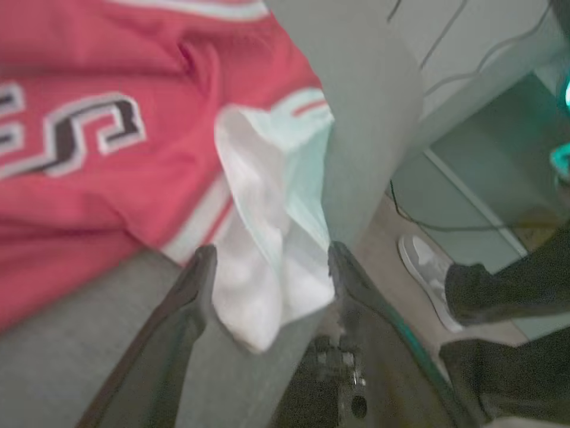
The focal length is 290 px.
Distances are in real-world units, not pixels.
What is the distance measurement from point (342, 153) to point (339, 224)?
63 mm

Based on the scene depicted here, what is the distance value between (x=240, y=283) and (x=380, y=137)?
0.216 metres

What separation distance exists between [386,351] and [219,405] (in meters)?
0.087

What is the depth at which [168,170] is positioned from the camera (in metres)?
0.124

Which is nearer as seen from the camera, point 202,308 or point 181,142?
point 202,308

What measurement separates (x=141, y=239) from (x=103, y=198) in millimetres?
21

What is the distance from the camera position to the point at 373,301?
7.8 centimetres

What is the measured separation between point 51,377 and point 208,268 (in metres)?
0.061

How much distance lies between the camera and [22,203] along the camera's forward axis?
0.301 ft

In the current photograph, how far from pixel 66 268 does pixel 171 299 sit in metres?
0.048

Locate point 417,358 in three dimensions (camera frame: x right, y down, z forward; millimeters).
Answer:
(29, 32, 63)

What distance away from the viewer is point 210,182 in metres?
0.130

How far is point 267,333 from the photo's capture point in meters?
0.122

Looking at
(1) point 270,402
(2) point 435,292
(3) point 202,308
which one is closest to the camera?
(3) point 202,308

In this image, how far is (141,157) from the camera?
0.123 m

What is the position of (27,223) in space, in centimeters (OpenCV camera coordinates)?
(-8.7, 0.3, 9.2)

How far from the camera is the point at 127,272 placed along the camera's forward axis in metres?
0.109

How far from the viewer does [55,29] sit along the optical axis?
11.3 centimetres

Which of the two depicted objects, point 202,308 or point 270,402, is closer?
point 202,308

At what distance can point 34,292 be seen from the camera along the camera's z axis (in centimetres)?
8.8

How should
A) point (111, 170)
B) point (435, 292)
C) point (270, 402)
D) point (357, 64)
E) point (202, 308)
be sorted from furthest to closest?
point (435, 292) > point (357, 64) > point (270, 402) > point (111, 170) > point (202, 308)

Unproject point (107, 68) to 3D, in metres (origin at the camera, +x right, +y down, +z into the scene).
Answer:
(-0.080, -0.065, 0.127)

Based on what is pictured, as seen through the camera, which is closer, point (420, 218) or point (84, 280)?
point (84, 280)
